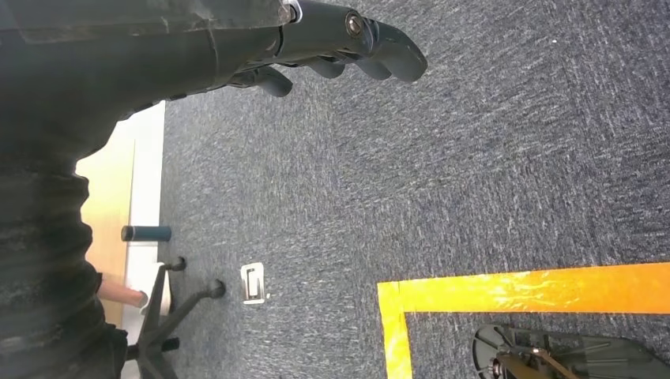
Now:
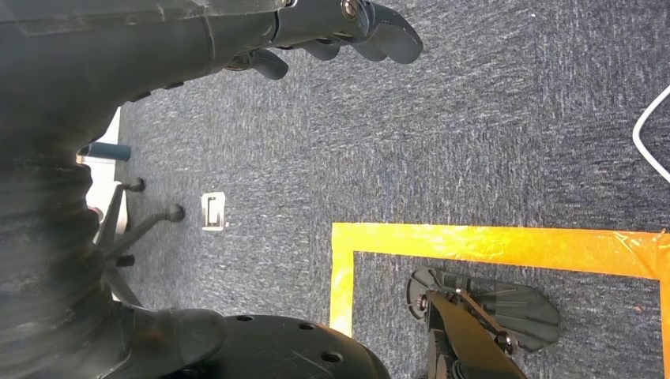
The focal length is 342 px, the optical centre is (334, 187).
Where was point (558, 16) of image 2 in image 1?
[582, 38]
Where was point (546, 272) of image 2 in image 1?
[641, 318]
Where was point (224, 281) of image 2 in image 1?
[270, 358]
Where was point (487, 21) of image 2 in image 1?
[506, 55]
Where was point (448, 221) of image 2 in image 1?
[506, 268]
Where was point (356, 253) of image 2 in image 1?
[408, 315]
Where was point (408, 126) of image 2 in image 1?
[443, 171]
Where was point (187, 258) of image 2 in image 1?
[231, 336]
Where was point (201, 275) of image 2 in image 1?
[246, 354]
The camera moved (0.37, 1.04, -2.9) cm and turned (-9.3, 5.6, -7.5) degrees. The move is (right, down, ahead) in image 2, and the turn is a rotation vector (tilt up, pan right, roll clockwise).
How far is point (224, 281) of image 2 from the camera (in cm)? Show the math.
In image 1: (270, 358)
Lens distortion: small
Without the rotation = (270, 358) rotated by (9.3, -5.6, 7.5) degrees = (222, 285)
Disparity in y = 285 - 281 = 4 px, too small to triangulate
Estimated depth ≈ 120.8 cm
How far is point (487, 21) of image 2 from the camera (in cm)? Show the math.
In image 1: (506, 55)
Lens distortion: small
Without the rotation = (506, 55) rotated by (9.3, -5.6, 7.5) degrees = (496, 18)
Disparity in x = 496 - 487 = 9 px, too small to triangulate
Estimated depth ≈ 67.8 cm
